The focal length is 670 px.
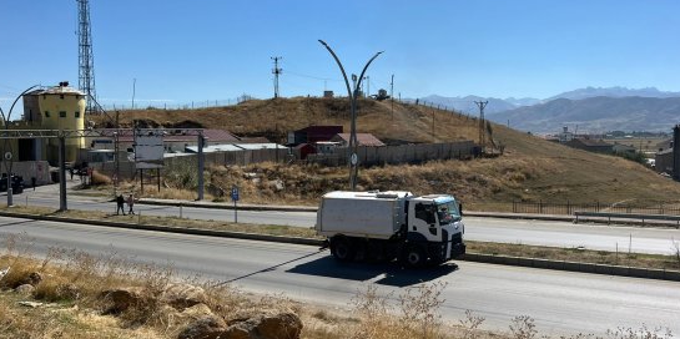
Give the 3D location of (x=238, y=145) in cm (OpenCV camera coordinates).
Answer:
(-1170, -281, 7746)

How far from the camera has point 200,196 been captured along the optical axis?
46.9 m

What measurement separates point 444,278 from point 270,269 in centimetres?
488

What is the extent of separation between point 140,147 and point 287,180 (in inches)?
762

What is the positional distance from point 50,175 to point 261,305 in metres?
56.5

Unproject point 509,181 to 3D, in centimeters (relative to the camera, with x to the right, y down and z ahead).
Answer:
(1744, 122, 6847)

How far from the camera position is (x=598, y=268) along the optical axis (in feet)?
59.5

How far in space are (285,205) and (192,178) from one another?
16.8m

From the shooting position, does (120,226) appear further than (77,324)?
Yes

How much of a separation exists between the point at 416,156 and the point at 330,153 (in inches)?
401

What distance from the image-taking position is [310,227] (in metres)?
28.8

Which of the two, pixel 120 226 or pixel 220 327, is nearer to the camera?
pixel 220 327

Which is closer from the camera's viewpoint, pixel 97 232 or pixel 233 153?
pixel 97 232

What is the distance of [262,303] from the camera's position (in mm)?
12182

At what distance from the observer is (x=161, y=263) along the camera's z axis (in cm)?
1941

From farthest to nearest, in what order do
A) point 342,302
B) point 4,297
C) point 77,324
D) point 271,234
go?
1. point 271,234
2. point 342,302
3. point 4,297
4. point 77,324

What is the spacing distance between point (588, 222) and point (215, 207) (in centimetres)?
2159

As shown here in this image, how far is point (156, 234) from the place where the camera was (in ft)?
87.9

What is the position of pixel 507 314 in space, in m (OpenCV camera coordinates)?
(3.40, 2.95, 13.50)

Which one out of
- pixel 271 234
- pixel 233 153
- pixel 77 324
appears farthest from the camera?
pixel 233 153

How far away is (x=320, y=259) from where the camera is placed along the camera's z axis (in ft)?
66.8

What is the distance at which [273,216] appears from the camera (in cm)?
3541

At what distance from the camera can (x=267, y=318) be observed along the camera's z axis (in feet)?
31.1
